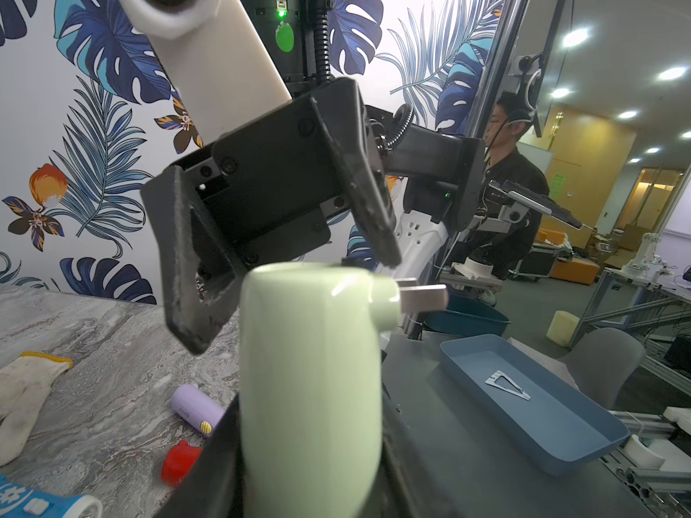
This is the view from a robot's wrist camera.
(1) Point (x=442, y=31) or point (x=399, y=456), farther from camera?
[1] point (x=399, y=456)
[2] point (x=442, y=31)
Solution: 2
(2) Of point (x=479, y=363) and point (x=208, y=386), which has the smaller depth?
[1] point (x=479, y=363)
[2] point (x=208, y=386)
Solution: 2
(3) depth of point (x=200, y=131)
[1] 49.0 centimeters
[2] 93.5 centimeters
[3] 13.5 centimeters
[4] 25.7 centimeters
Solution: 3
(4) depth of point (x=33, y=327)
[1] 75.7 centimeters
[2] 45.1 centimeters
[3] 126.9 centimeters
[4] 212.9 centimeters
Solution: 2
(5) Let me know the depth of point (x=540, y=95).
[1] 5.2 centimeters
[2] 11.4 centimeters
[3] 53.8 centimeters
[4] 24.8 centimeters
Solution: 3
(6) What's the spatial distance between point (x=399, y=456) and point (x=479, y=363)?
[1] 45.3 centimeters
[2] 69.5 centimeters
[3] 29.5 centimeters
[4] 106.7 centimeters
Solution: 2
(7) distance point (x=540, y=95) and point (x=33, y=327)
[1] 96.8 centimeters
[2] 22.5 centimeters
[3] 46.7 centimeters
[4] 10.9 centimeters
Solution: 1
